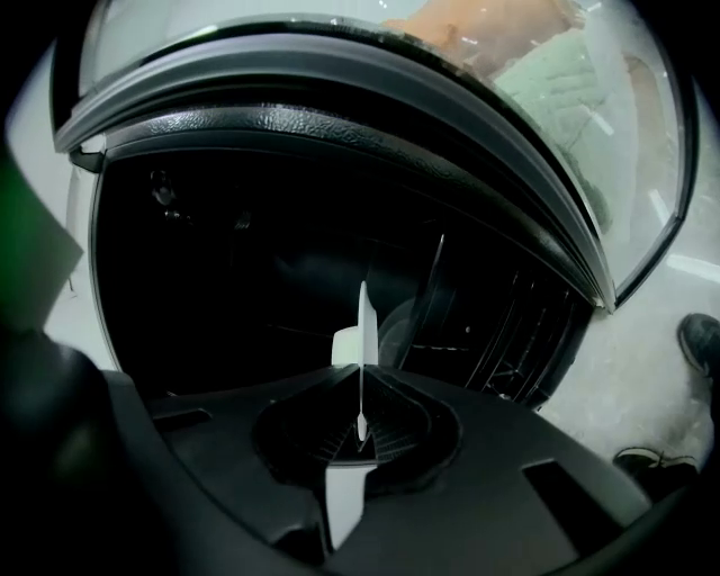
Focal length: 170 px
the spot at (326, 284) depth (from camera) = 34.9 cm
